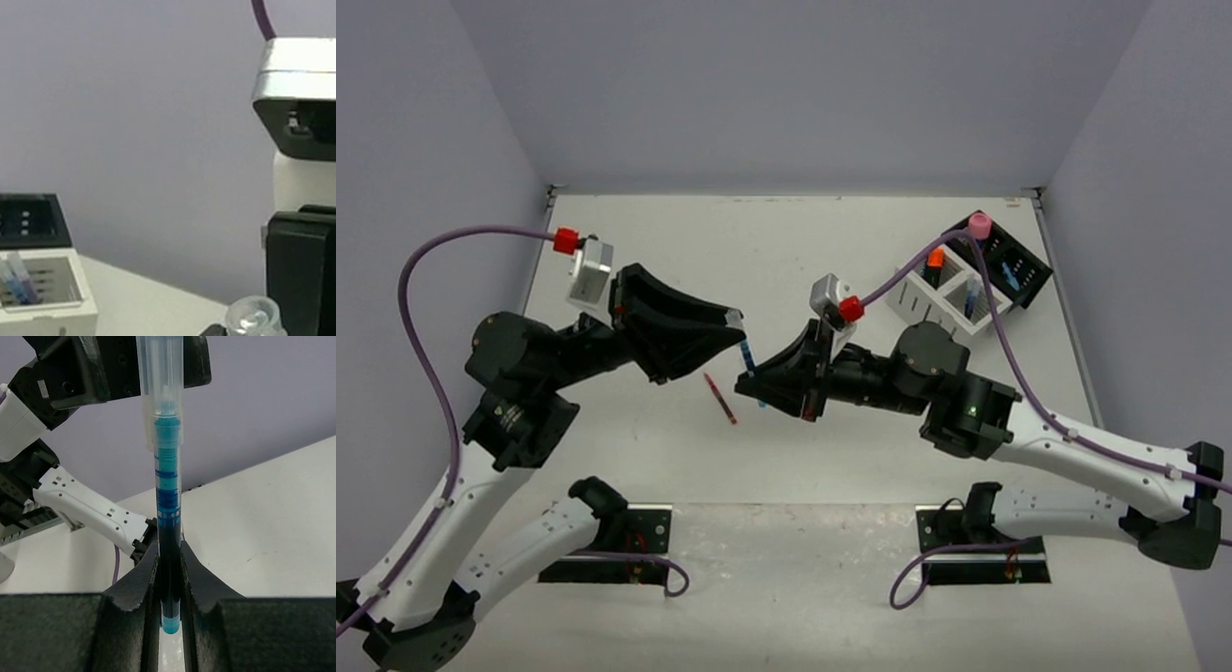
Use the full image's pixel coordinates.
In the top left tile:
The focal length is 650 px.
Looking through the camera, the black container near 22,216 is about 80 centimeters away.
The range from the camera to the spot at 185,109 is 86 centimeters.
The real-world distance between the spot at 230,140 and the black container near 22,216 is approximately 27 centimeters.
The spot at 9,14 appears at a camera distance of 91 centimeters.
